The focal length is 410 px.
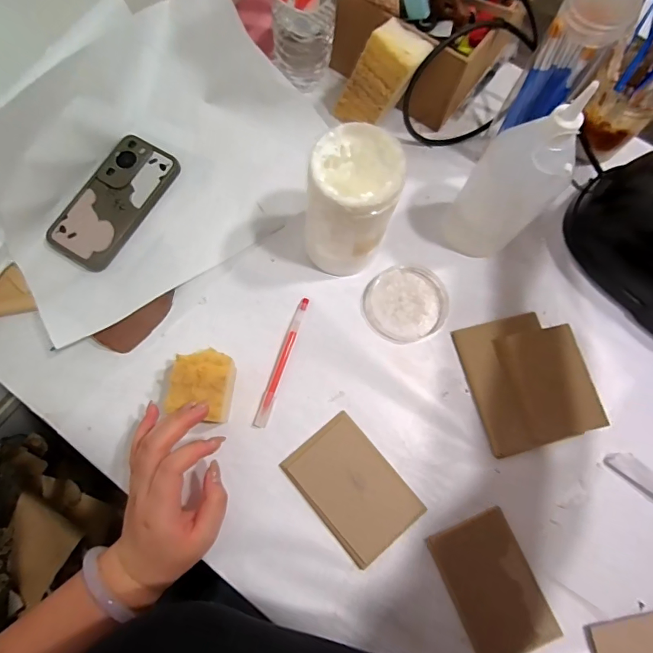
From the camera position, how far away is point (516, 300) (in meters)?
0.478

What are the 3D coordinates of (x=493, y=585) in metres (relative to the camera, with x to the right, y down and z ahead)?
(0.154, 0.242, 0.389)

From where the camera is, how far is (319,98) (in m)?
0.544

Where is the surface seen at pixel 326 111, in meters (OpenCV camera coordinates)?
(-0.002, -0.266, 0.525)

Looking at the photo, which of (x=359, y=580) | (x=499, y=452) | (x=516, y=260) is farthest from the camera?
(x=516, y=260)

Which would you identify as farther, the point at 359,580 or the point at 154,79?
the point at 154,79

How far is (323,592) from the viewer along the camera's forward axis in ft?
1.247

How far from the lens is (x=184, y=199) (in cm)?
47.8

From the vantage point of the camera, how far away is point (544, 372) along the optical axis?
421mm

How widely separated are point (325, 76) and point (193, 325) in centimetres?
35.7

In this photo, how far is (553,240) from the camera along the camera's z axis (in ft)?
1.620

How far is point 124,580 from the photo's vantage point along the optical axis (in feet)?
1.099

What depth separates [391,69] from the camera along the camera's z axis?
444mm

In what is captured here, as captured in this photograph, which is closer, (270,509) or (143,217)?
(270,509)

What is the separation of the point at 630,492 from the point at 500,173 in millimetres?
333

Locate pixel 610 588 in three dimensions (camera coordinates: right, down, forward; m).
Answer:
(0.267, 0.248, 0.400)

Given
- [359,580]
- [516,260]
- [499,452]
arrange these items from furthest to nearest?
1. [516,260]
2. [499,452]
3. [359,580]

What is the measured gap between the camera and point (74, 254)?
0.449m

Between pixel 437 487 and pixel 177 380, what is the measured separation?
0.276 meters

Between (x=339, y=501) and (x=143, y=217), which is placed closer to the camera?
(x=339, y=501)

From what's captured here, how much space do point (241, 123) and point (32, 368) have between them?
363 millimetres

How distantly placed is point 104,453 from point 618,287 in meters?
0.570

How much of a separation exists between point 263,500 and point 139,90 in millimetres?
479
